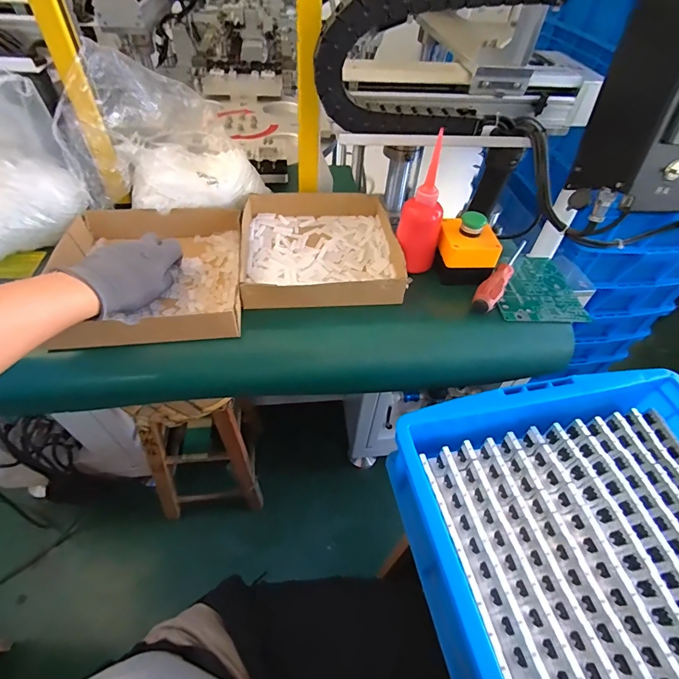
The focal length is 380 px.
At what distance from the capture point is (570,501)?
0.465 m

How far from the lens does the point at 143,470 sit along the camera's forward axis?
43.98 inches

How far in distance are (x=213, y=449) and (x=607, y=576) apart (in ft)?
2.660

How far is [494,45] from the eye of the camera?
56.5 cm

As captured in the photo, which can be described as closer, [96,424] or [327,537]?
[96,424]

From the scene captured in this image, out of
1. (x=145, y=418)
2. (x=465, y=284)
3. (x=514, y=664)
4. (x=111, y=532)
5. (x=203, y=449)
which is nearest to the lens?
(x=514, y=664)

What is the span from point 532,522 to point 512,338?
0.228 meters

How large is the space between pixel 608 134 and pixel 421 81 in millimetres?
302

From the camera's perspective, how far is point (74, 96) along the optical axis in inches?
20.00

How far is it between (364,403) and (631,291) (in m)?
0.768

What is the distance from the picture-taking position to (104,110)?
542mm

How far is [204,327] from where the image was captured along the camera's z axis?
0.444 m

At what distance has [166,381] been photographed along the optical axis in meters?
0.494

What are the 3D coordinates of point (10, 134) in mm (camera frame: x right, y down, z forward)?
(-404, -252, 469)

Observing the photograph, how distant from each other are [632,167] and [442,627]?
1.731ft

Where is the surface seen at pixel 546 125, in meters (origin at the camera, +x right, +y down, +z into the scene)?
(0.347, -0.359, 0.640)

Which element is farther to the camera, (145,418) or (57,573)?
(57,573)

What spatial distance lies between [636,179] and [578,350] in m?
0.950

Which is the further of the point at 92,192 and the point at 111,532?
the point at 111,532

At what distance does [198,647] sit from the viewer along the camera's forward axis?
1.498 ft

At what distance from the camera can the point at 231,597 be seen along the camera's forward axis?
21.24 inches

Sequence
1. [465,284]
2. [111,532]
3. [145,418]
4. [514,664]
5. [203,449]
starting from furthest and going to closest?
1. [111,532]
2. [203,449]
3. [145,418]
4. [465,284]
5. [514,664]

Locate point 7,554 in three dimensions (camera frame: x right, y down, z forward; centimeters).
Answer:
(-102.0, 66.0, 117.3)
